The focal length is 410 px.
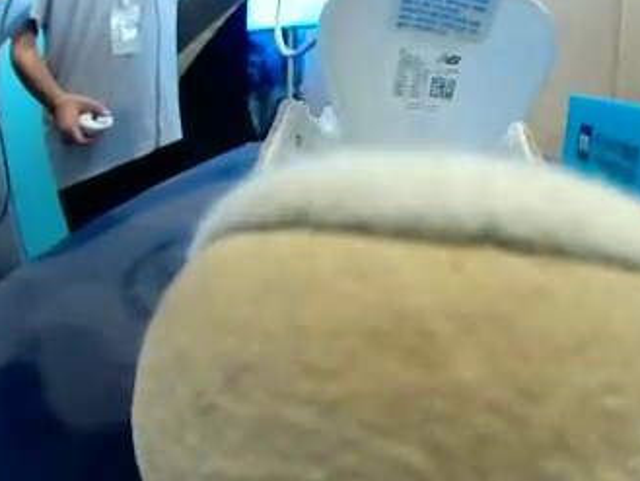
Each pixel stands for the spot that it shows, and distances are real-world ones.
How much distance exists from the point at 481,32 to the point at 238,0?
174.0cm

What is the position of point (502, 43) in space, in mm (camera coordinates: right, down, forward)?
(57, -69, 118)

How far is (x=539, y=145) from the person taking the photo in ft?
5.72

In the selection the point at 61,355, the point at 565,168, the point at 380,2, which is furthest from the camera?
the point at 565,168

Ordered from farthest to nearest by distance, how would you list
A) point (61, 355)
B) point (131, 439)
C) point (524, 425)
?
point (61, 355), point (131, 439), point (524, 425)

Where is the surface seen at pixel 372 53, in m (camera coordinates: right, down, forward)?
(0.014, -0.062, 0.125)

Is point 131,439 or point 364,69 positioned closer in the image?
point 364,69

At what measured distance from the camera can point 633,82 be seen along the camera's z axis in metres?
1.45

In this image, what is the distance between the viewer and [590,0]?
1.39 metres

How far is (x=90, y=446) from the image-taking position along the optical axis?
147mm

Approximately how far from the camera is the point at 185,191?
55.5 cm

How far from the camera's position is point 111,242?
1.283 feet

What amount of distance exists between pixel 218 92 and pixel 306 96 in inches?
19.63

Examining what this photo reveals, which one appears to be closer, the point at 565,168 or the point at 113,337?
the point at 113,337

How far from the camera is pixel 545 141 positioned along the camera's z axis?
5.661 ft

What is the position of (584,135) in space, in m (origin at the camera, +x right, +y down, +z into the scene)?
(0.371, -0.170, 0.495)

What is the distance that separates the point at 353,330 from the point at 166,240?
371 millimetres

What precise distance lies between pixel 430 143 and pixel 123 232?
1.229 feet

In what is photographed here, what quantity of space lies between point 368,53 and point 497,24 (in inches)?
1.72

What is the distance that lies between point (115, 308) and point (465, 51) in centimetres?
25.8

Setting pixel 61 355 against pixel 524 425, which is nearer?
pixel 524 425

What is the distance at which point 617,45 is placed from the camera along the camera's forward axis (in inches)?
55.80

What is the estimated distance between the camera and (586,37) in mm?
1467
